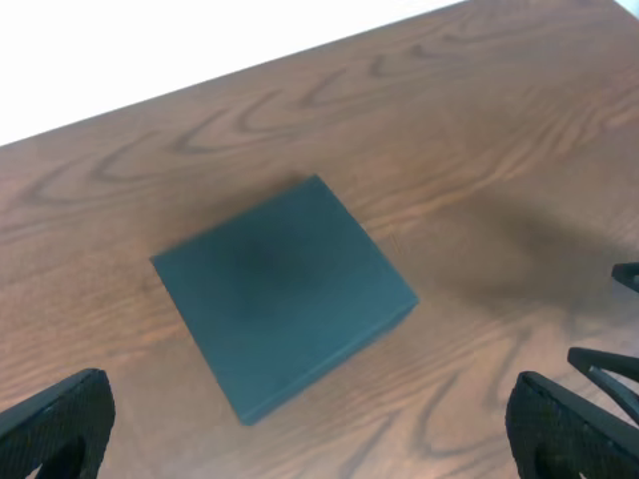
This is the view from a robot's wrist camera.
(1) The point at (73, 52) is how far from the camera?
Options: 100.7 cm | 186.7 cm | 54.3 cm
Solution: 54.3 cm
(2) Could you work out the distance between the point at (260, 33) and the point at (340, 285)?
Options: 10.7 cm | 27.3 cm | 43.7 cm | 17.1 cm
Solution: 43.7 cm
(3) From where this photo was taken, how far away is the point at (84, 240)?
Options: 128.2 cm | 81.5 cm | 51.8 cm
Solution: 51.8 cm
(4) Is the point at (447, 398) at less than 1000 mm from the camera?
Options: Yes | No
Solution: Yes
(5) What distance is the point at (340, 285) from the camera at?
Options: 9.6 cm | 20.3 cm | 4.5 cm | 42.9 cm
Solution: 42.9 cm
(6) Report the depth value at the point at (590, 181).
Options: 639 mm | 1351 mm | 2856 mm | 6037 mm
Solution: 639 mm
